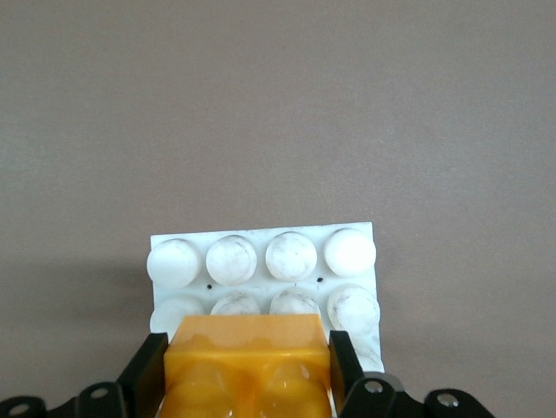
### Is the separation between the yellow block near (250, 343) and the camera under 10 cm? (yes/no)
no

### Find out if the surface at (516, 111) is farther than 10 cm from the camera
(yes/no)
yes

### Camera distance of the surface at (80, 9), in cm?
23.1 cm

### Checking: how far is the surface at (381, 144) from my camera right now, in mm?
230 mm

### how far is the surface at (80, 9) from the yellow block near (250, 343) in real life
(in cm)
22.1 cm

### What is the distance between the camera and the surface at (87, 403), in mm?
107 mm

